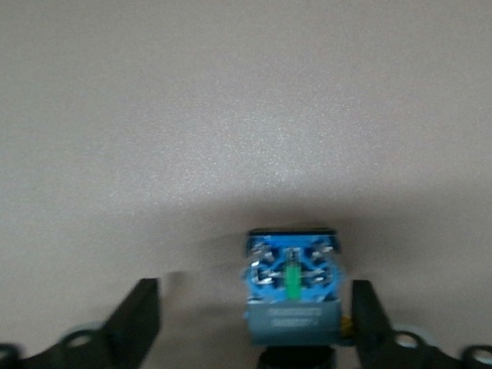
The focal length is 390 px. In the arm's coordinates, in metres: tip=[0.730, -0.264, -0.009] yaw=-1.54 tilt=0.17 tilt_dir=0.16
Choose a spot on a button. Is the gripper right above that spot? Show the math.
Button: pixel (291, 294)
Going straight down, the gripper lands at: (254, 294)
Error right in the picture ~ 0.015 m
Error up in the picture ~ 0.008 m
Picture right, in the arm's axes = (cos(yaw), sin(yaw)) = (cos(-1.54), sin(-1.54)) = (0.031, -1.000)
Picture up, in the arm's axes = (-sin(yaw), cos(yaw)) = (1.000, 0.031)
Move = error right * picture right + error up * picture up = 0.015 * (0.031, -1.000) + 0.008 * (1.000, 0.031) = (0.008, -0.015) m
New position = tip + move = (0.730, -0.264) + (0.008, -0.015) = (0.738, -0.279) m
Distance to move = sqrt(0.008**2 + (-0.015)**2) = 0.017 m
Lined up (within 0.02 m)? 0.017 < 0.02, so yes
